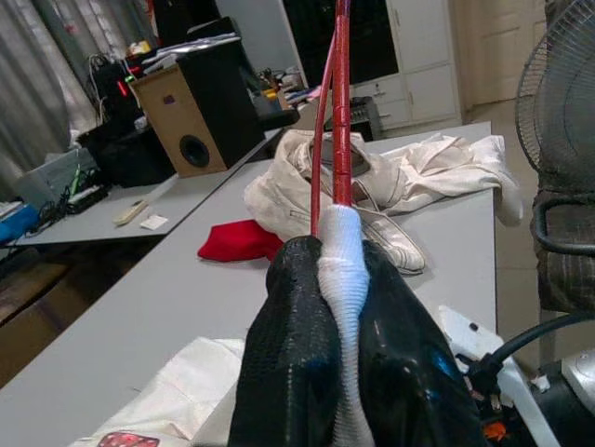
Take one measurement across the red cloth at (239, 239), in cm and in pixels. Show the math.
Real size ≈ 7.4 cm
Opposite edges: (239, 222), (240, 260)
Apparent size = √((240 − 239)² + (260 − 222)²) = 38 px
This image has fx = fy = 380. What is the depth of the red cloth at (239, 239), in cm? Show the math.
Depth = focal length × real size / apparent size = 380 × 7.4 / 38 = 74.0 cm
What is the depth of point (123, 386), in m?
0.528
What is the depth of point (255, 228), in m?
0.700
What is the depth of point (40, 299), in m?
1.235
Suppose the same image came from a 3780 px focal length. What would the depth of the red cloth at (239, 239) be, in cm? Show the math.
Depth = focal length × real size / apparent size = 3780 × 7.4 / 38 = 736.1 cm
